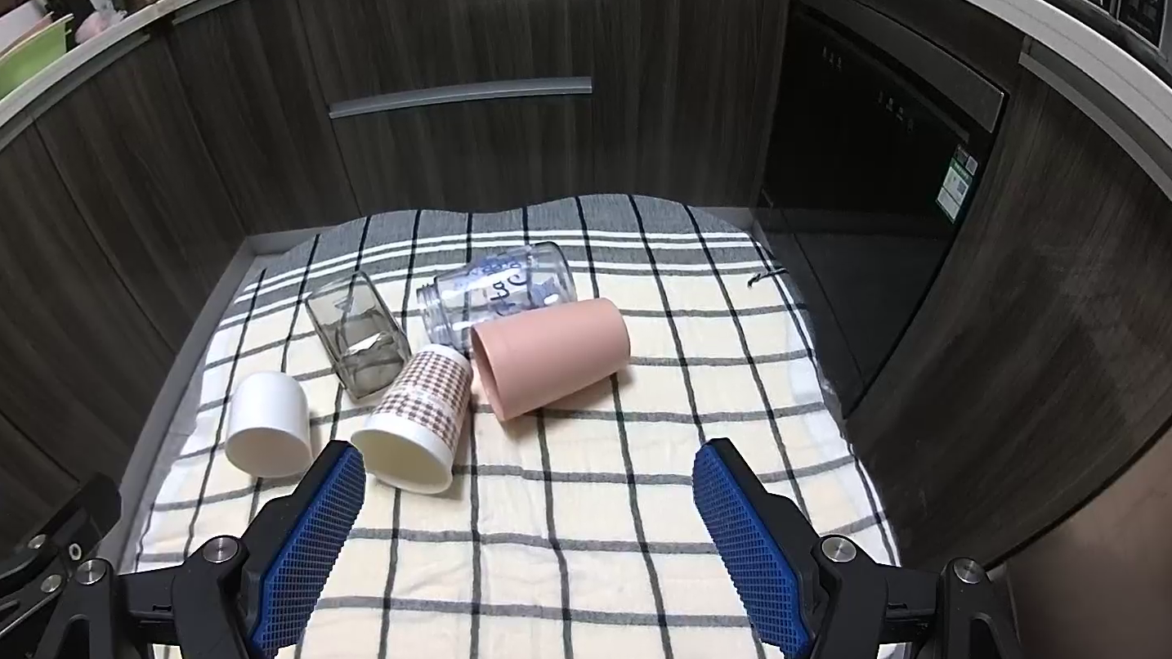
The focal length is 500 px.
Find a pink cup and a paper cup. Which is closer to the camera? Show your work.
Pink cup: at (536, 357), depth ≈ 34.7 cm
Paper cup: at (404, 442), depth ≈ 30.4 cm
Depths: 30.4 < 34.7
Closer: paper cup
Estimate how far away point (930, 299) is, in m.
0.494
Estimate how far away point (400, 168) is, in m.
1.147
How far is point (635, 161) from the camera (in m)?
1.116
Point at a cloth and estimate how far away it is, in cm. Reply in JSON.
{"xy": [527, 638], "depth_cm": 26.6}
